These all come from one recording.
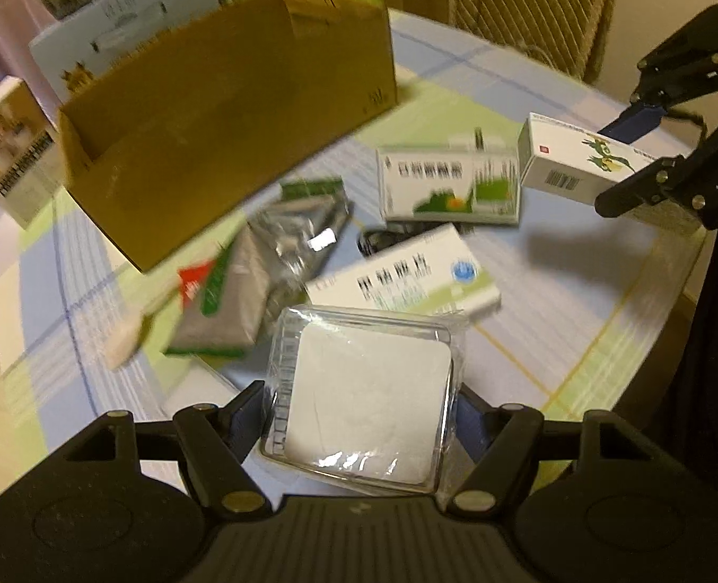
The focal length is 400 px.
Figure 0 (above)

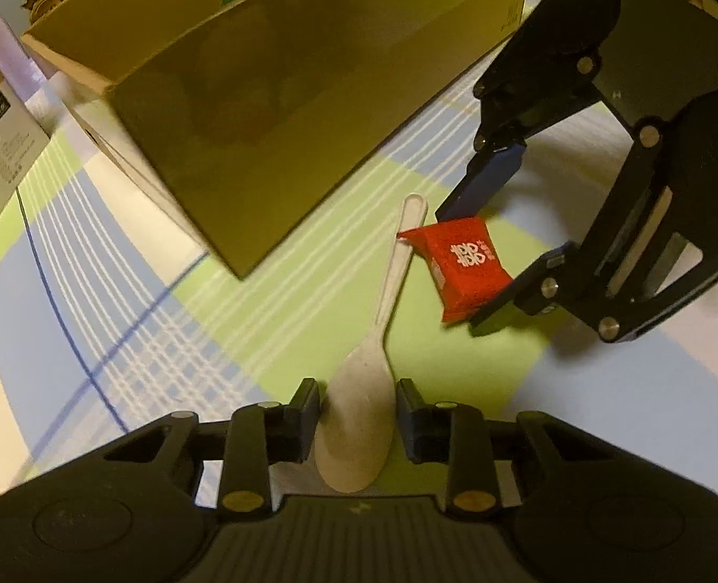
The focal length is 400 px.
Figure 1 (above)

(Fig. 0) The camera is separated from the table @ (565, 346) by 10 in.
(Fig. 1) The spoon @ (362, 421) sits 6 in from the camera.
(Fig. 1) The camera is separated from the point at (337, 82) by 6 in.
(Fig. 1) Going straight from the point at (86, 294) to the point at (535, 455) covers 10 in.
